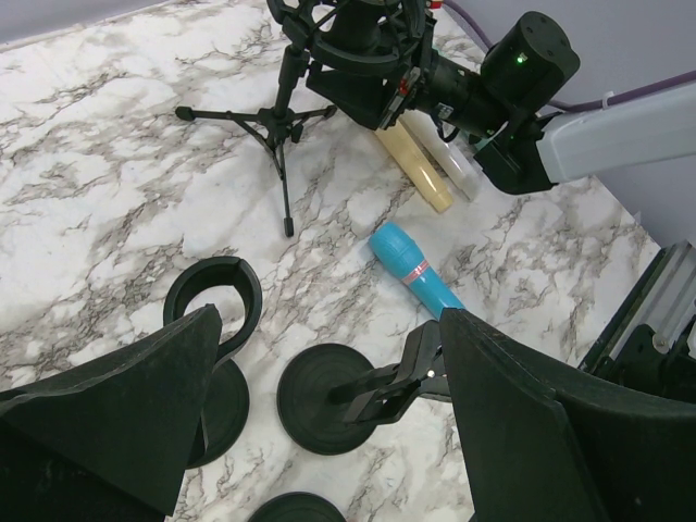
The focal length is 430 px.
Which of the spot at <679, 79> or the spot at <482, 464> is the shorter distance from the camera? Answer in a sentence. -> The spot at <482, 464> is the nearer one.
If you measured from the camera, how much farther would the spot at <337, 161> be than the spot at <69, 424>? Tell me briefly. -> 478 millimeters more distance.
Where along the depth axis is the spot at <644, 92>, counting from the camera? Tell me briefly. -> Roughly 352 millimeters.
